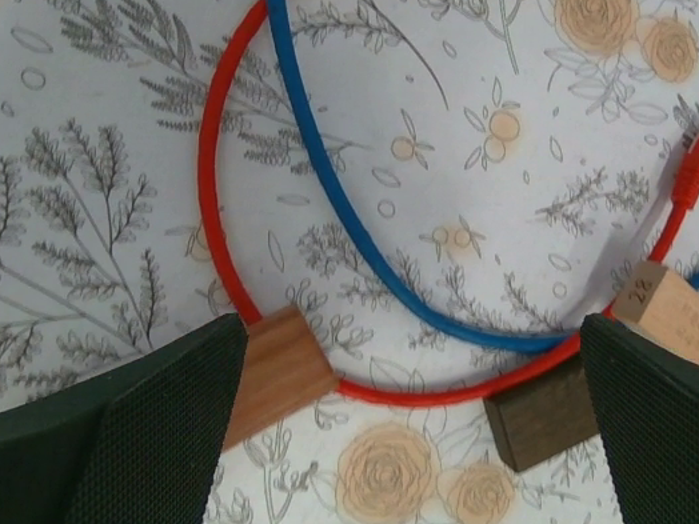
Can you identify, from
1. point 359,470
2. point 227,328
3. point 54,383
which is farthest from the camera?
point 359,470

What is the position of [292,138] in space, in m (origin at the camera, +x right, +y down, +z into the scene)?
(-0.019, -0.043, 0.200)

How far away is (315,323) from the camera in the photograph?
0.673 feet

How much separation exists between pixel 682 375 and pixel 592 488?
165 mm

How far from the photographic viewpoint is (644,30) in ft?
0.73

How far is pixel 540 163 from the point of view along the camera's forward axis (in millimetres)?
218

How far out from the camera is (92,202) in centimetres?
18.9

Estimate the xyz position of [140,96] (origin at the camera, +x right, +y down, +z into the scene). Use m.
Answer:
(-0.065, -0.053, 0.190)

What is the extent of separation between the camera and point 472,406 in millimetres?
219

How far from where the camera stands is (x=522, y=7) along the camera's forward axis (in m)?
0.21

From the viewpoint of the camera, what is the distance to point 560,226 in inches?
8.73

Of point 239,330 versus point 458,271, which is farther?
point 458,271

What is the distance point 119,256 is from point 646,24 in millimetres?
222

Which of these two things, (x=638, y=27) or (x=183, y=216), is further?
(x=638, y=27)

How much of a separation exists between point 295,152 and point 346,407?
0.302 feet

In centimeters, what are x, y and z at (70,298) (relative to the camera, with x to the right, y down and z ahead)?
(-8.6, 1.1, 19.0)

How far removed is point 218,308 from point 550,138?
0.460 ft

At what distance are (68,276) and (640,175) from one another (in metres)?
0.22

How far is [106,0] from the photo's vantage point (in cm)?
18.6

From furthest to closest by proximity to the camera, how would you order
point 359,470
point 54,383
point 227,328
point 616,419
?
point 359,470 → point 54,383 → point 227,328 → point 616,419

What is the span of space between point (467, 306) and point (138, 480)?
14.2 centimetres

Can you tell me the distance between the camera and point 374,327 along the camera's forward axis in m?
0.21
